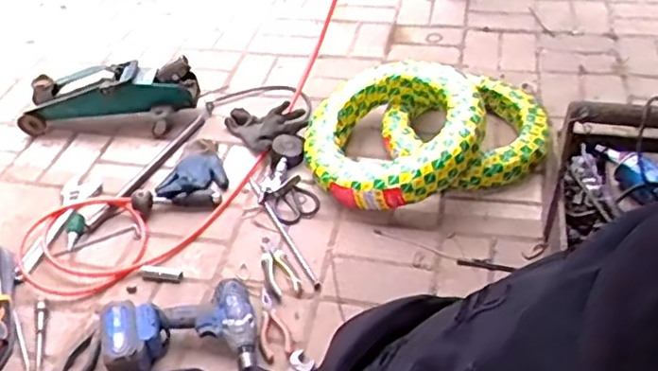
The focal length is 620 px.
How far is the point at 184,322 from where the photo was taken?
3.406 feet

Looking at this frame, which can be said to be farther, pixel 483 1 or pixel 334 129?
pixel 483 1

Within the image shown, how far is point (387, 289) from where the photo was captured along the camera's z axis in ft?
3.640

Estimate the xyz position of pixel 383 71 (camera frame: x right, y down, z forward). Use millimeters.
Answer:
(126, -264, 1431)

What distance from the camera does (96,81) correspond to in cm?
148.0

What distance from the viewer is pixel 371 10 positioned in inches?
81.20

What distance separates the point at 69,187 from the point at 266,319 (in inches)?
23.40

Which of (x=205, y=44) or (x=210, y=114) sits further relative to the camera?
(x=205, y=44)

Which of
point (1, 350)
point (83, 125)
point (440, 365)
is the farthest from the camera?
point (83, 125)

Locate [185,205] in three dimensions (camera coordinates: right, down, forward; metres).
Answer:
(-0.300, 0.043, 1.294)

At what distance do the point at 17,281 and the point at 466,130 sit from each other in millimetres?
907

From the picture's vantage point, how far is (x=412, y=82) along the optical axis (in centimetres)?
140.0

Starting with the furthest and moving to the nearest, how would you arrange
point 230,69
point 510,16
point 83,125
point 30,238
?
point 510,16 → point 230,69 → point 83,125 → point 30,238

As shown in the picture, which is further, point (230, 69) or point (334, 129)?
point (230, 69)

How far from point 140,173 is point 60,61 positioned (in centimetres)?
69.3

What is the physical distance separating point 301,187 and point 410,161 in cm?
25.4

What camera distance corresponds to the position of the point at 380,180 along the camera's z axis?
3.907 feet

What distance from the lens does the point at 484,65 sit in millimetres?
1720

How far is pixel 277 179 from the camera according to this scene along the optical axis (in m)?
1.317

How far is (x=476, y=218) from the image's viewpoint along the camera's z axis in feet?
4.064

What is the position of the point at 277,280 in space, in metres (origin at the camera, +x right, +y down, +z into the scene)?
(-0.094, 0.174, 1.130)

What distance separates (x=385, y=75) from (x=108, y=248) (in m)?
0.708

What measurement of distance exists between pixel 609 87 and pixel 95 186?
1.275 m
